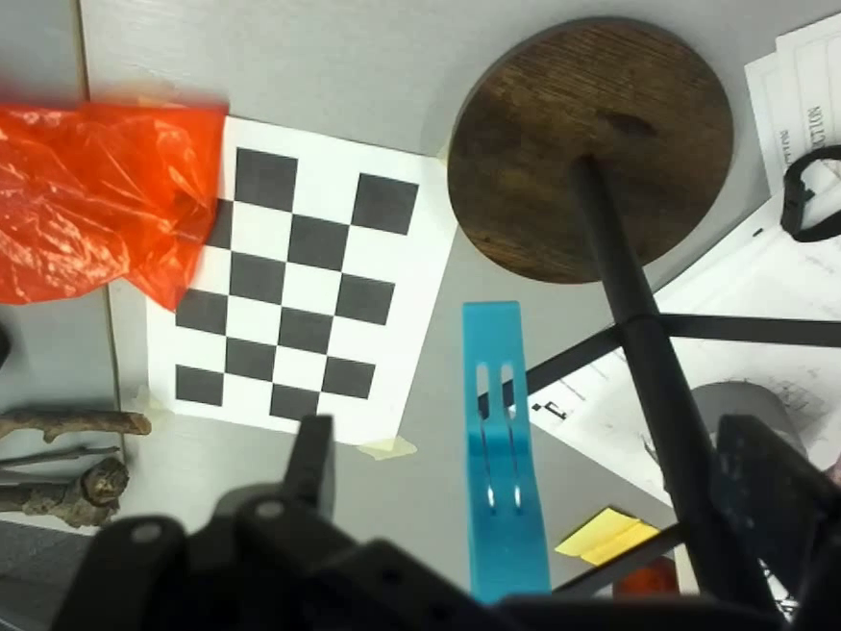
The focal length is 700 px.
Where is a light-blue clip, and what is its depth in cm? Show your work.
Pixel: (508, 549)
Endpoints: (467, 453), (530, 450)
Size in pixels = sqrt((530 - 467)^2 + (453 - 450)^2) = 63 px
True size: about 2.1 cm
Distance = focal length * true size / size in pixels = 700 * 2.1 / 63 = 23.3 cm
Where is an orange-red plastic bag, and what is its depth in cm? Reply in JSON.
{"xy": [68, 190], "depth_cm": 45.8}
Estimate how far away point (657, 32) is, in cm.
38.0
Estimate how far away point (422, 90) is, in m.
0.42
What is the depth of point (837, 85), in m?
0.40
